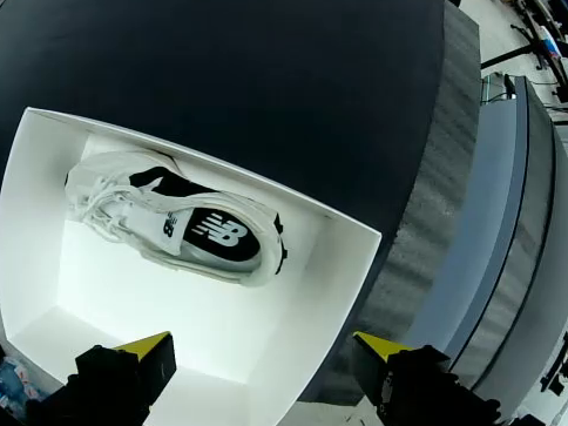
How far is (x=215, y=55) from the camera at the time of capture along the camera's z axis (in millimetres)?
292

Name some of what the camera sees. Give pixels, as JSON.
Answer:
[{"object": "white box", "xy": [26, 238]}]

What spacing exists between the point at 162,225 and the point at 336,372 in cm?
36.3

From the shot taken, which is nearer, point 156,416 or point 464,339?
point 156,416

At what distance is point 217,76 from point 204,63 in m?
0.03

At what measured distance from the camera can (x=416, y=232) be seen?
0.35 meters

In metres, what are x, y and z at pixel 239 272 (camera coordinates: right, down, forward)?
(-0.044, 0.059, 0.239)

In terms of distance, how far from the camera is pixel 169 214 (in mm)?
214

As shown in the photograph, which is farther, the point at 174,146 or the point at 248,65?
the point at 248,65

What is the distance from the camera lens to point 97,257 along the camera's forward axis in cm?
28.4

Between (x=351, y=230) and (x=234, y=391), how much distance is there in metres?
0.30

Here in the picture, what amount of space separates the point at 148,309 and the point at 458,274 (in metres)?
0.58

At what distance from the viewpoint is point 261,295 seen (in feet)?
1.06

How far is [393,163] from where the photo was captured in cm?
33.9

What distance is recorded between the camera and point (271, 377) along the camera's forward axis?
26.8 cm

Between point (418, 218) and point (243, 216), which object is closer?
point (243, 216)

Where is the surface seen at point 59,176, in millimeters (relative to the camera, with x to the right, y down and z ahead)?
(-305, -63, 234)

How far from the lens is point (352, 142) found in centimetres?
32.8
